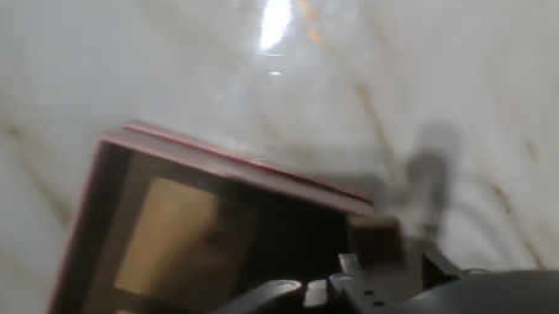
1. Is the point at (x=358, y=11) less than 500 mm out from the lens? Return a boolean.
true
2. What is the direct line distance between the point at (x=425, y=113) and the point at (x=403, y=134)? Tell me briefly.
roughly 19 mm
3. In this image, is the point at (x=373, y=206) over 550 mm away from the camera? Return a boolean.
false
4. Tell me how far into the scene the point at (x=425, y=113) sits, measured from the camera. Tell me briefly.
Maybe 345 mm.
5. From the point at (x=312, y=56), how far is the point at (x=358, y=11)? Answer in a sentence.
My estimate is 40 mm.
6. Kindly provide the distance between the point at (x=474, y=62) and the point at (x=373, y=206). Tell me briefly.
About 111 mm.
